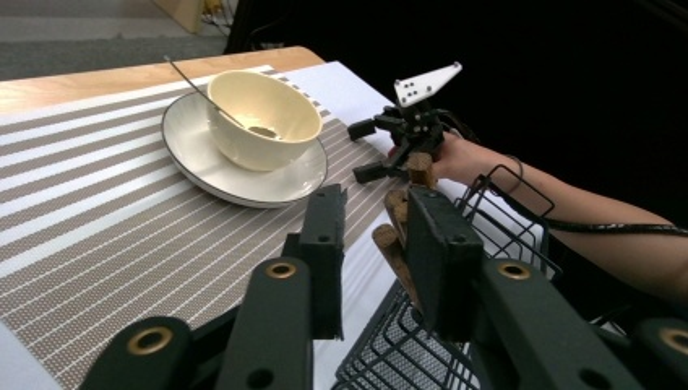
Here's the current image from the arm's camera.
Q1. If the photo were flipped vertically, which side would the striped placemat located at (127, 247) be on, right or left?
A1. left

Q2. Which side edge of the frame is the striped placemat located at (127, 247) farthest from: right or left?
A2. right

